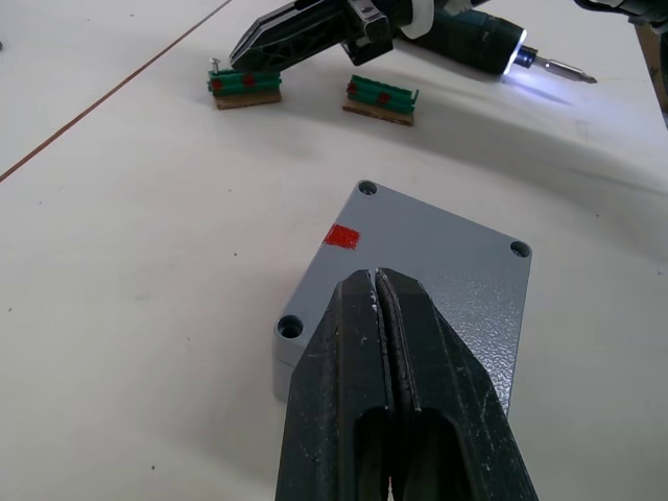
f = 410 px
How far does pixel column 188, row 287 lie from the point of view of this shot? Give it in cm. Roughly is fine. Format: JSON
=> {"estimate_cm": 17}
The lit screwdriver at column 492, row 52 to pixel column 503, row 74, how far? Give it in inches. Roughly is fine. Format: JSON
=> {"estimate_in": 1}
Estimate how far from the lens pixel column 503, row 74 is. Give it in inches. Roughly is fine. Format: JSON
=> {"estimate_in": 13}
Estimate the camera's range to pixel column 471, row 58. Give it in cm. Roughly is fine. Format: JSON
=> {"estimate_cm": 33}
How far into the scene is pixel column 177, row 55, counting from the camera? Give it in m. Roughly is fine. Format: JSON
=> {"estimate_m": 0.28}
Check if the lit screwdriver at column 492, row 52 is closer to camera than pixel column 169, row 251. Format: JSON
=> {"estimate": false}
